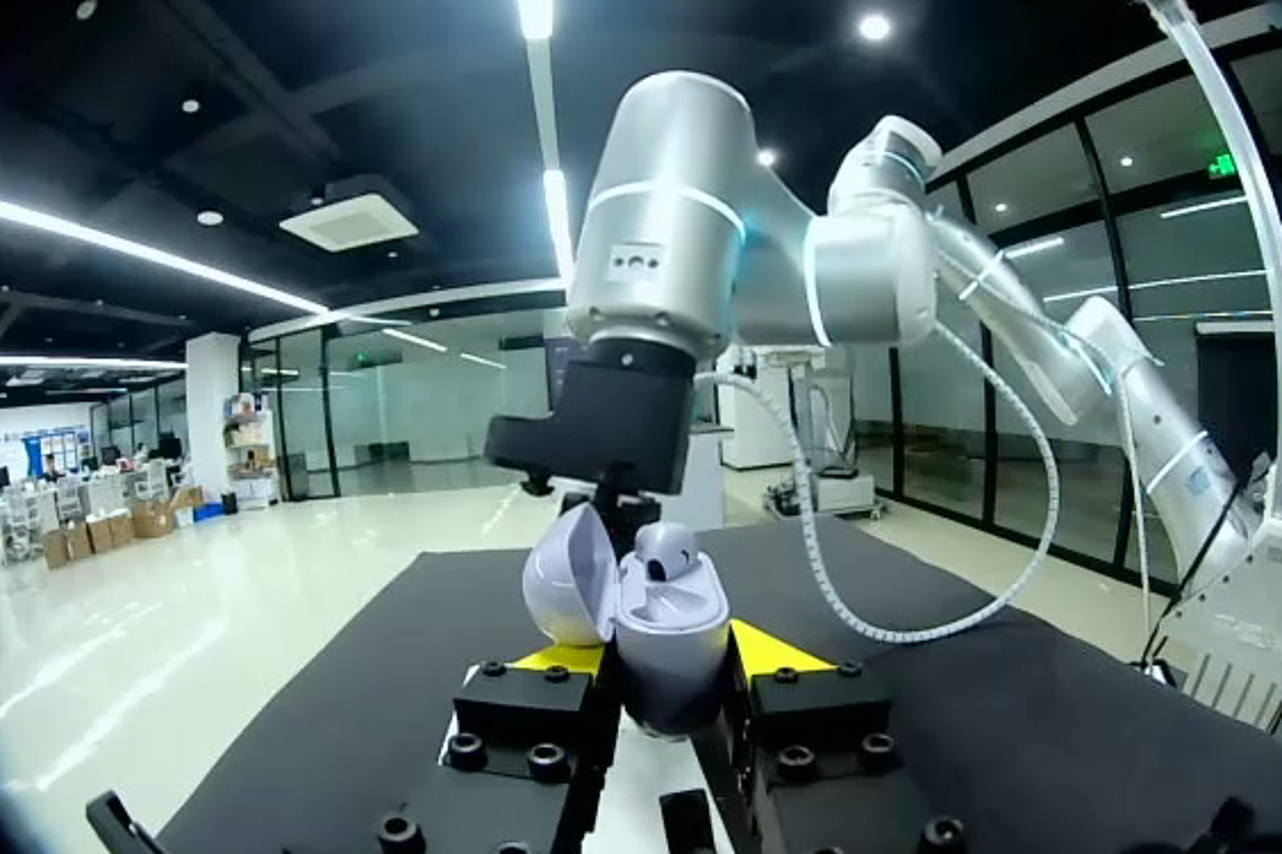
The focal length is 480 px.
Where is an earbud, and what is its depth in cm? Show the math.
Pixel: (667, 550)
Endpoints: (635, 551), (696, 551)
Apparent span = 696 − 635 = 61 px
True span ≈ 1.6 cm
Distance = focal length × true span / apparent span = 480 × 1.6 / 61 = 12.6 cm
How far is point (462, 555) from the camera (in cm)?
66.7
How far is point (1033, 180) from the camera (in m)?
1.882
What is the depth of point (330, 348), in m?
4.297
